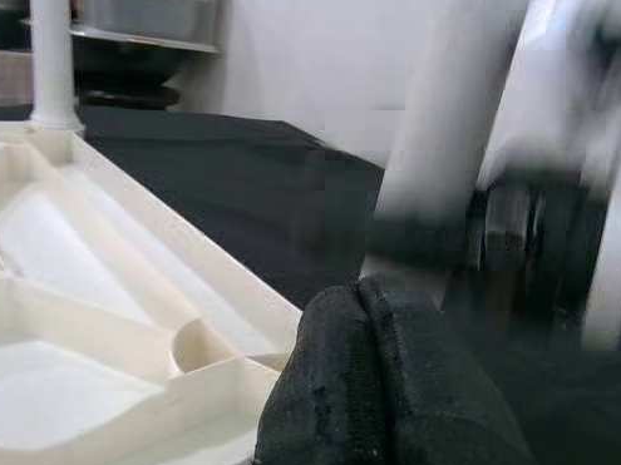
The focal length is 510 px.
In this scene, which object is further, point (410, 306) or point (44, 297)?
point (44, 297)

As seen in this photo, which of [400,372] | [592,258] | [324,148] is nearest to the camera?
[400,372]

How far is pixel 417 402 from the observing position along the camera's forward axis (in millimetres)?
59

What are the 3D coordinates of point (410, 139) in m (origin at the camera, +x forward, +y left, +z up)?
(0.179, -0.036, 0.033)

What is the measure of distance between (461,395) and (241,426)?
16.9cm

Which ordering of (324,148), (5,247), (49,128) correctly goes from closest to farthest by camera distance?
(5,247), (49,128), (324,148)

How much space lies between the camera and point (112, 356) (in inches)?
9.82

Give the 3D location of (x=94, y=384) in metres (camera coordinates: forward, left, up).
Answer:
(0.240, 0.100, -0.071)

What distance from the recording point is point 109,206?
424 mm

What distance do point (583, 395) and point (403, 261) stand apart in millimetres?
215

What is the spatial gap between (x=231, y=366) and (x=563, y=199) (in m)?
0.142

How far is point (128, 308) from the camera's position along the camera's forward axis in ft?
0.970

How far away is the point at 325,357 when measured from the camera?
6.8 centimetres

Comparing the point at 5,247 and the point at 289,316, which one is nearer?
the point at 289,316

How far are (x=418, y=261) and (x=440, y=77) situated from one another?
63 mm

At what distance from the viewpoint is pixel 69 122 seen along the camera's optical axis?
0.556 meters

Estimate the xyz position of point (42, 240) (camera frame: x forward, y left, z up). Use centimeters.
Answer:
(36.1, 18.6, -0.5)

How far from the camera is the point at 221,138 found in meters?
0.822

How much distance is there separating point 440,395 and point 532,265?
0.387 feet

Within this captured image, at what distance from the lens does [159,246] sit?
1.195 ft

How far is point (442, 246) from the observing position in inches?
6.94

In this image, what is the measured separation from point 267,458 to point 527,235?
0.129m

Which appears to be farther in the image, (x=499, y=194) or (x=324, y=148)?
(x=324, y=148)
